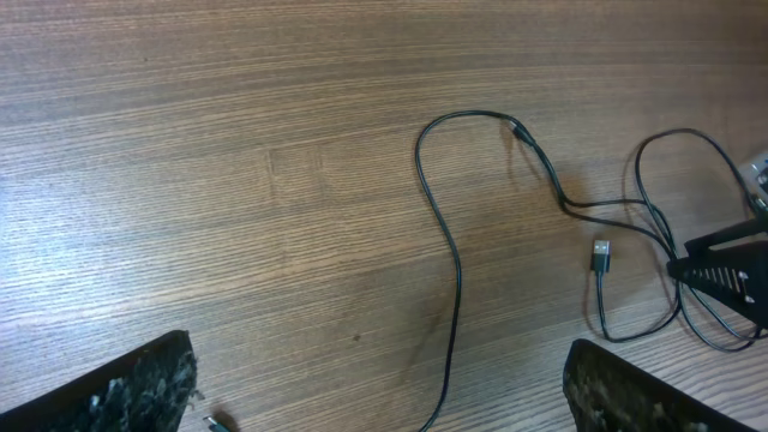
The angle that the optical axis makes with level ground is 74 degrees.
